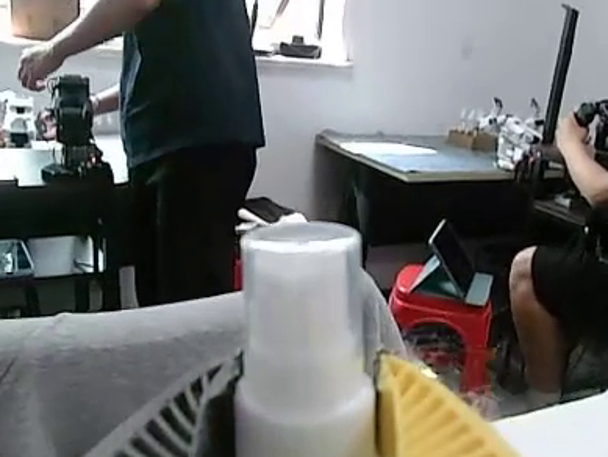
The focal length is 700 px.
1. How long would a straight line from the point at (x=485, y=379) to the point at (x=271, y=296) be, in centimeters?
They're about 209.0 cm apart.
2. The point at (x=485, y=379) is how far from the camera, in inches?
Roughly 82.0 in from the viewpoint.
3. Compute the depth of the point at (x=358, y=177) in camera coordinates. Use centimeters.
Roughly 260.9 cm.
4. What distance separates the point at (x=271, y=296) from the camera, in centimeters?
Somewhere near 11.4 cm.
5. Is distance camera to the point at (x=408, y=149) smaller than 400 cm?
yep
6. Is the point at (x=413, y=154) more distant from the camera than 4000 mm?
nope
